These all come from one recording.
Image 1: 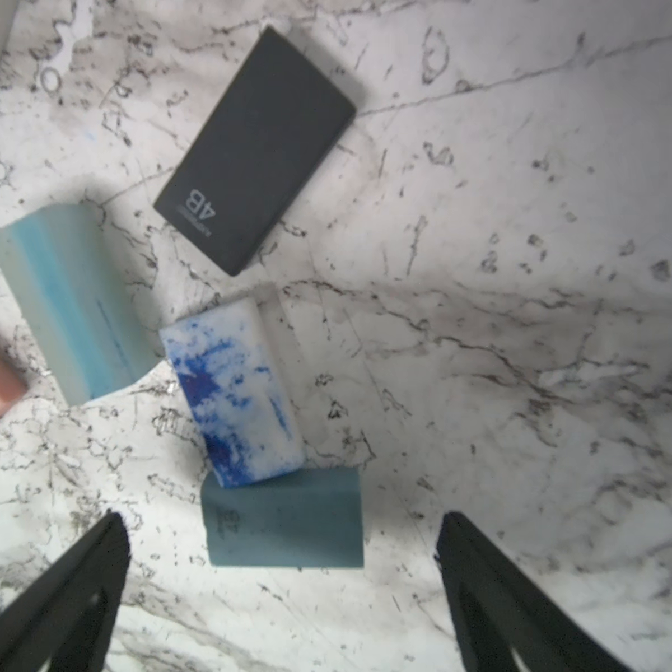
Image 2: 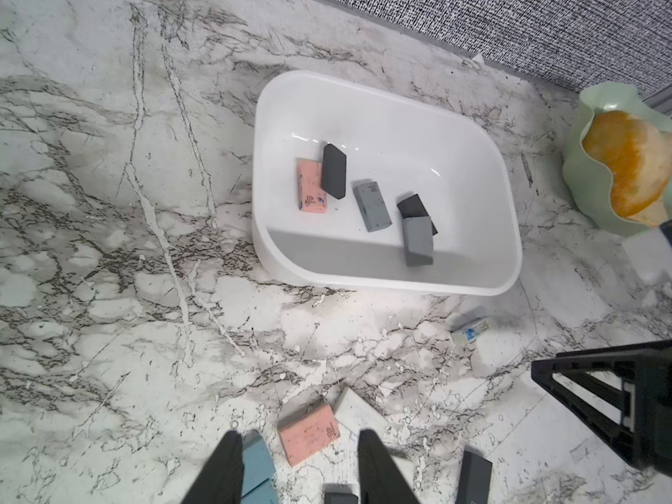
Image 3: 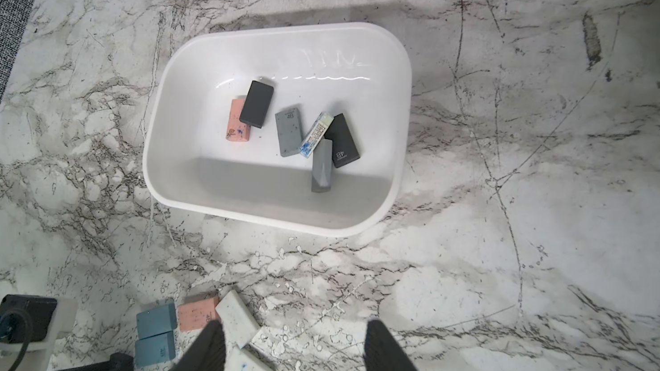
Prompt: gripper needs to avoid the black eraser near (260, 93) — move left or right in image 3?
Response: right

